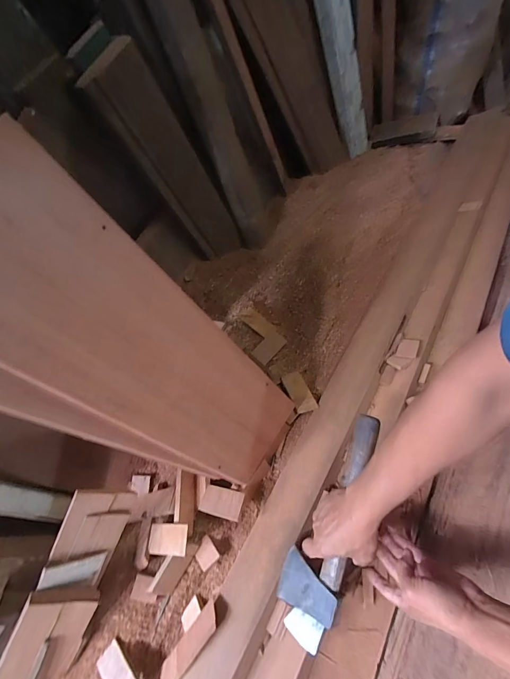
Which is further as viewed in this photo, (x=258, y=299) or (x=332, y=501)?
(x=258, y=299)

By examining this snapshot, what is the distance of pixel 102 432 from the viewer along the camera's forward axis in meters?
0.460

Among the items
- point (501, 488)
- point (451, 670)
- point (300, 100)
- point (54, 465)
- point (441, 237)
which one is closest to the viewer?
point (451, 670)

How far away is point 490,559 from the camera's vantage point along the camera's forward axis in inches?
20.16

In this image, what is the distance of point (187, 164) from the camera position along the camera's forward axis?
823 millimetres

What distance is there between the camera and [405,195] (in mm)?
1099

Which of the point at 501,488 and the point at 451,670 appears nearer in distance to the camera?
the point at 451,670

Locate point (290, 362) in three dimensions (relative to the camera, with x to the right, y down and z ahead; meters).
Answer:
(0.086, 0.055, 0.813)

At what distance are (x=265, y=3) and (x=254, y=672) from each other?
4.667 feet

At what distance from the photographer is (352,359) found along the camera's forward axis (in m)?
0.781

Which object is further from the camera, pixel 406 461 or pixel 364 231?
pixel 364 231

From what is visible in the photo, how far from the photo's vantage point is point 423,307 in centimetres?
83.7

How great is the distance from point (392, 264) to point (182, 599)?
36.42 inches

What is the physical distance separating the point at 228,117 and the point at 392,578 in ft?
3.547

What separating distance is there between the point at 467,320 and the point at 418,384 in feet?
0.843

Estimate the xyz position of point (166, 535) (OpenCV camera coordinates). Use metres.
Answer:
(-0.165, 0.366, 0.617)

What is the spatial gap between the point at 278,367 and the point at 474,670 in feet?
1.917

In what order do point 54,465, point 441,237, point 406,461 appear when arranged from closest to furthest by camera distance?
point 406,461, point 54,465, point 441,237

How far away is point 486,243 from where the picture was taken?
93.0 centimetres

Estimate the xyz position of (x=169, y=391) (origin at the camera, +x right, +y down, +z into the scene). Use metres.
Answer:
(-0.124, 0.075, 0.480)

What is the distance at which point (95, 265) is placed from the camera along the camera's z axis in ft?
1.221

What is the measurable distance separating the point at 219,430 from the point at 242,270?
22.19 inches

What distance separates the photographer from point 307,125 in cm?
120.0
